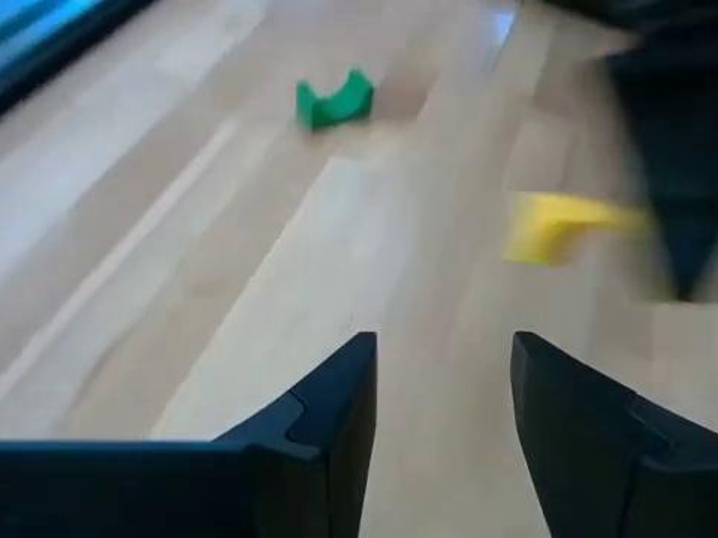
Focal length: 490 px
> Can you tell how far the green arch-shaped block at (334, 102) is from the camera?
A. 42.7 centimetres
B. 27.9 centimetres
A
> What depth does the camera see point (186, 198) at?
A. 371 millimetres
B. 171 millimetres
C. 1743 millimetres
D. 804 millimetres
A
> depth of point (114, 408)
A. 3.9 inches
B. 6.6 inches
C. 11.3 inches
C
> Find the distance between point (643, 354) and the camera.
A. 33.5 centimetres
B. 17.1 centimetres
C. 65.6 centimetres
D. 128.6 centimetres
A
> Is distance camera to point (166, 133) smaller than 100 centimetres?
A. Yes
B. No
A
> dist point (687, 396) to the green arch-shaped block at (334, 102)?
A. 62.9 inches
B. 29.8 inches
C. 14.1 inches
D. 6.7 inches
C
